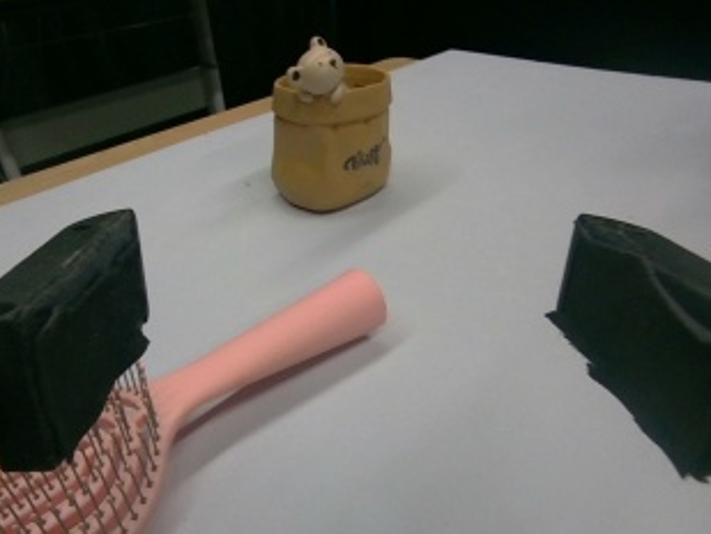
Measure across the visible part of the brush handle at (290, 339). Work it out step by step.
True size ≈ 10.4 cm
Endpoints: (160, 415), (379, 289)
Size in the image = √((379 − 160)² + (415 − 289)²) = 253 px
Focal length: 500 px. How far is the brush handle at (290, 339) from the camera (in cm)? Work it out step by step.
Depth = focal length × true size / size in the image = 500 × 10.4 / 253 = 20.6 cm
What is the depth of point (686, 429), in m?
0.07
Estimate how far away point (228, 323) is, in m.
0.25
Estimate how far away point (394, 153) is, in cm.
41.1
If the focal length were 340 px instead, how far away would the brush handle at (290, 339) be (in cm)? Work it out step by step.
Depth = focal length × true size / size in the image = 340 × 10.4 / 253 = 14.0 cm
